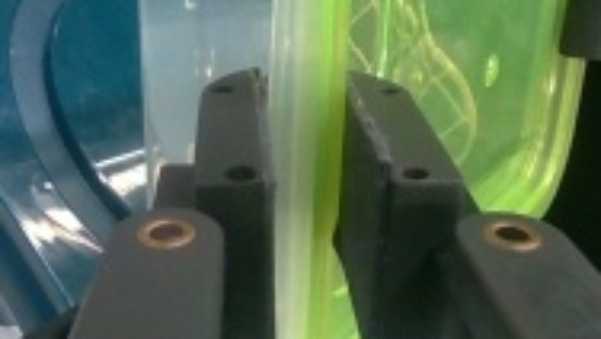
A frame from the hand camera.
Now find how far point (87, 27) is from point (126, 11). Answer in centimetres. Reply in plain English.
A straight line from point (126, 11) to point (87, 27) would be 1.7 centimetres long.
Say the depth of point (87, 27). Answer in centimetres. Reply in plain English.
The depth of point (87, 27) is 17.9 centimetres.
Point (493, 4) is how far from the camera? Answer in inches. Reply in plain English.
Point (493, 4) has a depth from the camera of 7.7 inches.
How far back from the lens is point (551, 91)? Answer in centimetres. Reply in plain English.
Point (551, 91) sits 21.4 centimetres from the camera.
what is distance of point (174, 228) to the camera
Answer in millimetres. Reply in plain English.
The depth of point (174, 228) is 77 millimetres.
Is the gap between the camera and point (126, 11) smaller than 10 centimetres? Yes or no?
No
